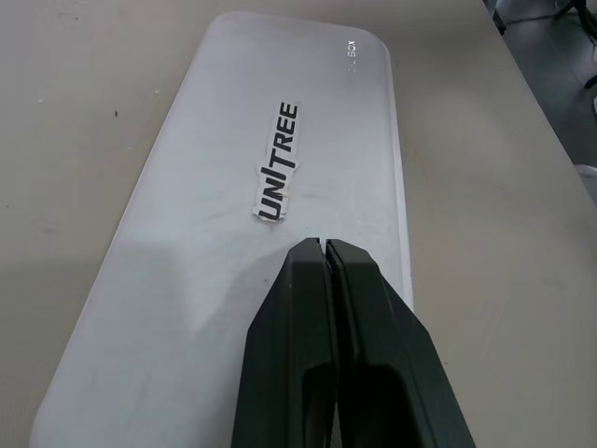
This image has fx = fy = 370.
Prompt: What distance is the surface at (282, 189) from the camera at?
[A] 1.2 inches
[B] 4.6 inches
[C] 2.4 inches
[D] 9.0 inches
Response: B

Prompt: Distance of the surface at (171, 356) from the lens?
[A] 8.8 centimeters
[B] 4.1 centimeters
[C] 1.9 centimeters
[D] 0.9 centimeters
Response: A

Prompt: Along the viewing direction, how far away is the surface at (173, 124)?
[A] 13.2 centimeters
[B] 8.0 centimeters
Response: A

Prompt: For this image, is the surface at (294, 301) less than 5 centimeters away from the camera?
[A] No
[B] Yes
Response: A

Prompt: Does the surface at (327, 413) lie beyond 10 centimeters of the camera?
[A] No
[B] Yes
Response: A

